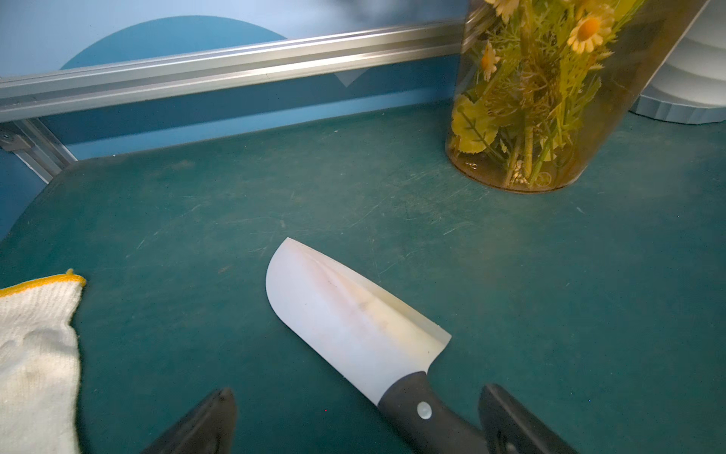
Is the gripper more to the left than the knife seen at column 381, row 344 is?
Yep

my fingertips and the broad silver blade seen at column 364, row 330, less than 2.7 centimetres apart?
Nope

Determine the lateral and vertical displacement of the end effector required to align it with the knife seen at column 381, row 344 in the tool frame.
Right: 0.5 inches; down: 1.2 inches

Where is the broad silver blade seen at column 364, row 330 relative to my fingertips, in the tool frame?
Right: 0.1 inches; down: 1.1 inches; forward: 2.2 inches

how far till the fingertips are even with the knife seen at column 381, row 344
1.9 inches

